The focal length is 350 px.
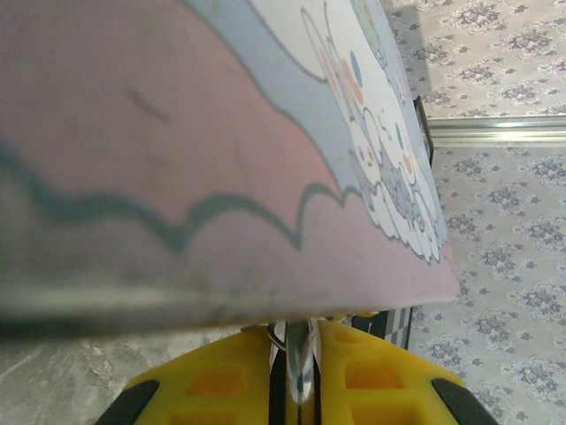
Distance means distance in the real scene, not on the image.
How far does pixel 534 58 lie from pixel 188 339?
23.70 inches

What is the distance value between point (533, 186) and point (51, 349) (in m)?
0.724

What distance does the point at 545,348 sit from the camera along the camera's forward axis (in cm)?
53.2

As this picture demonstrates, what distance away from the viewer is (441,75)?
581mm

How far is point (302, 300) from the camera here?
2.46 inches

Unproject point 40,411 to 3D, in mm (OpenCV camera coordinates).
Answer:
(-85, 68, 118)

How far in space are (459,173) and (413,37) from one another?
286mm

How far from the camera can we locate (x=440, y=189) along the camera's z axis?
2.241 feet

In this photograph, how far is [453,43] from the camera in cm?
51.3

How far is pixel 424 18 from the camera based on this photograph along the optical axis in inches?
18.92

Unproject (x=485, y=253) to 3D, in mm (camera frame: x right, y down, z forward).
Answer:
(351, 72, 611)

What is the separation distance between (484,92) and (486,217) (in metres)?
0.220

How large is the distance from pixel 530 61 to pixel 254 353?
0.627 metres

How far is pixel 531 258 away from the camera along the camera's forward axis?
0.578 m

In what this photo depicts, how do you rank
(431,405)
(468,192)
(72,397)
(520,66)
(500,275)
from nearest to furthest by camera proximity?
1. (431,405)
2. (72,397)
3. (520,66)
4. (500,275)
5. (468,192)

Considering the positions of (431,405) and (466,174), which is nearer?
(431,405)

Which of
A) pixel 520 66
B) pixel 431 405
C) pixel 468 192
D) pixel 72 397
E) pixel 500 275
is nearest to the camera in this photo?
pixel 431 405

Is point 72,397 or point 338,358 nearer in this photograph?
point 338,358

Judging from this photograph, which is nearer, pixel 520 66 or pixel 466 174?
pixel 520 66

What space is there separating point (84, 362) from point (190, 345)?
0.188 ft

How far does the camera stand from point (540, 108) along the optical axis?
1.961ft

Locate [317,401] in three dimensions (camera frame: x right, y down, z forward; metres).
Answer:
(0.006, 0.036, 0.065)

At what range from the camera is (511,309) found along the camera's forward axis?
1.859ft
